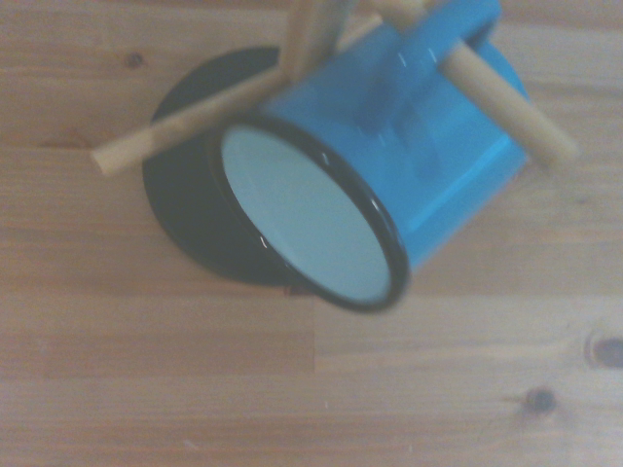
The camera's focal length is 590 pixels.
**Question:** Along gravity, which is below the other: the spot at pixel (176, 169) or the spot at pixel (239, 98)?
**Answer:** spot at pixel (176, 169)

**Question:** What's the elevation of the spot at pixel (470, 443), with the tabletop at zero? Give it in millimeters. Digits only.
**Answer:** 0

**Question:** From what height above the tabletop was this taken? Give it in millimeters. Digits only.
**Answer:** 346

